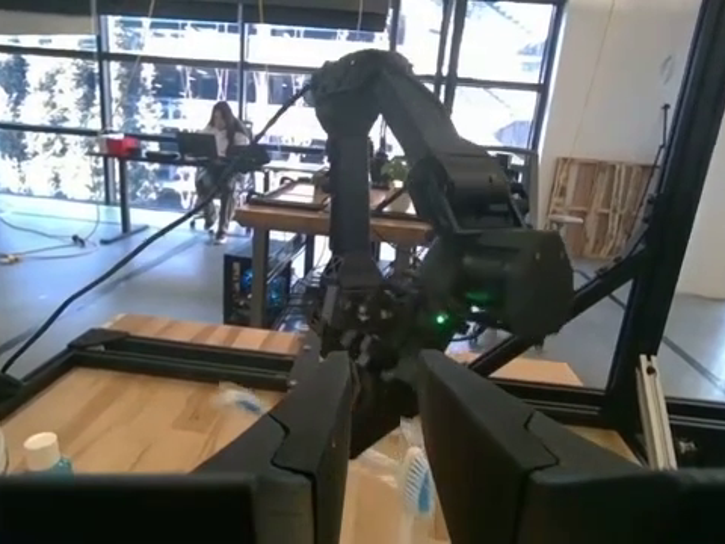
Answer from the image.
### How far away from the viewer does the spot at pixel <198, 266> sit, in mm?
approx. 3568 millimetres

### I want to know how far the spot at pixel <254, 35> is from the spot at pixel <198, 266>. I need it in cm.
approx. 190.1 centimetres

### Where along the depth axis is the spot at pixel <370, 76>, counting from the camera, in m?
approx. 0.516 metres

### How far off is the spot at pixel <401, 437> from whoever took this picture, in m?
approx. 0.568 metres

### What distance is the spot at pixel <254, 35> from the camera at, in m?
approx. 3.864 metres

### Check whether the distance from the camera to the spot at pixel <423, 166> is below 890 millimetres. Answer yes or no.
yes

